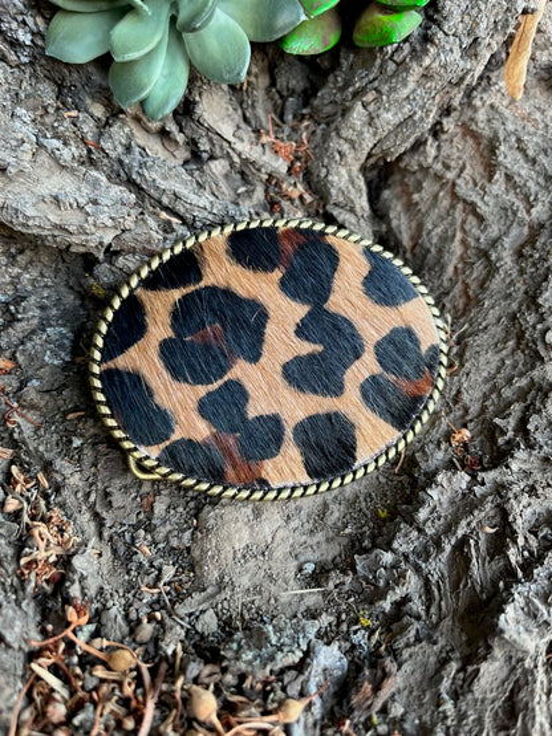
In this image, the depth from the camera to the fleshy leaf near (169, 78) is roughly 0.256 metres.
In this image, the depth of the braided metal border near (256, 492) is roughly 0.261 metres.
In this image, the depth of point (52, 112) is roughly 0.256 metres.
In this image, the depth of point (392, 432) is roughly 0.270 metres.
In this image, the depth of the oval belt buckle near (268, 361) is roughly 0.269 metres.
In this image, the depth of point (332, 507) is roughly 0.272 metres.
